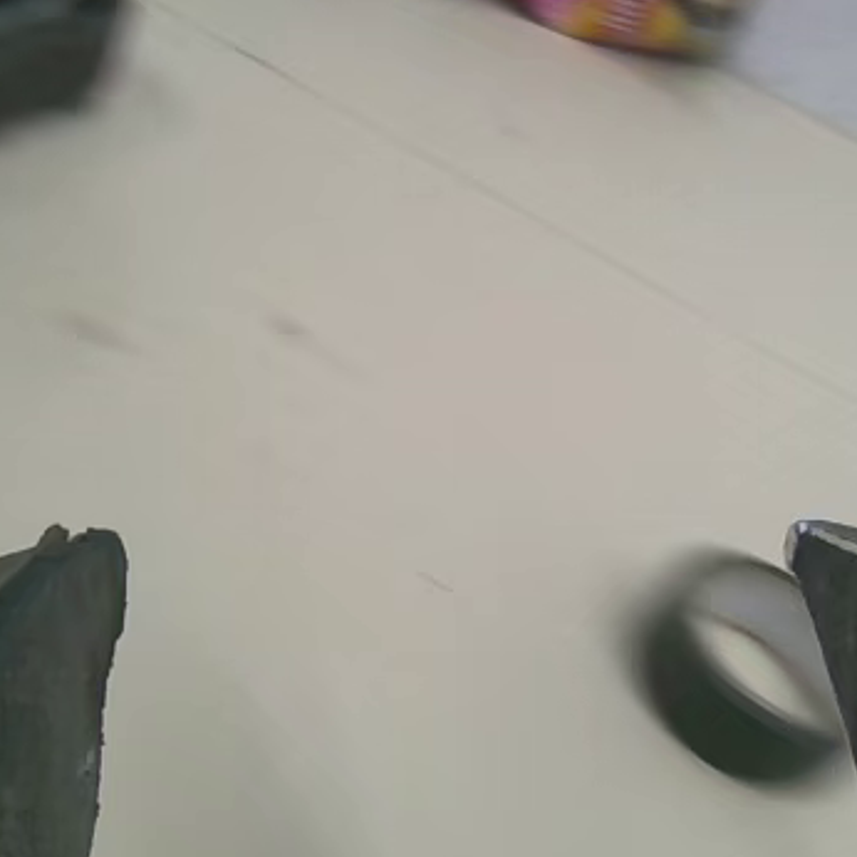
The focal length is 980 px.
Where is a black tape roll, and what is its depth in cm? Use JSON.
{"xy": [731, 726], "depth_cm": 18.3}
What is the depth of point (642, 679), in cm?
19.5
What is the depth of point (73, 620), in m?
0.083
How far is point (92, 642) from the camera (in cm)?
9.0
